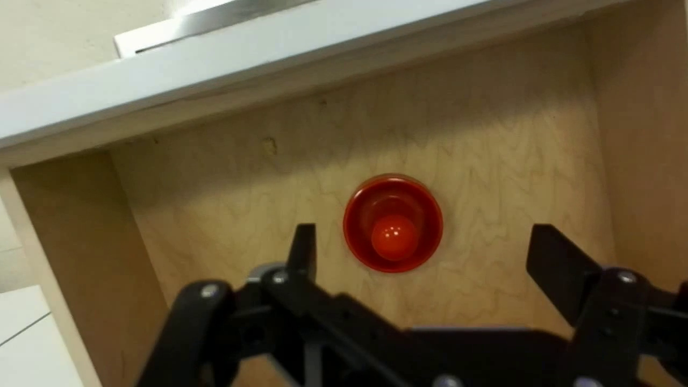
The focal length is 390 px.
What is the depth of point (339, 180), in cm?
31.3
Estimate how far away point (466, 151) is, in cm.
30.2
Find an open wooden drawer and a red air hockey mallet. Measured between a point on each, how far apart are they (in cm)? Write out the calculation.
Open wooden drawer: pixel (495, 188), depth ≈ 30.7 cm
Red air hockey mallet: pixel (394, 236), depth ≈ 27.0 cm
Offset in the image plane ≈ 9.0 cm
Depth offset = 30.7 - 27.0 = 3.7 cm
Total distance = √(offset in the image plane² + depth offset²) = √(9.0² + 3.7²) = 9.7 cm
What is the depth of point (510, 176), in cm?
30.4
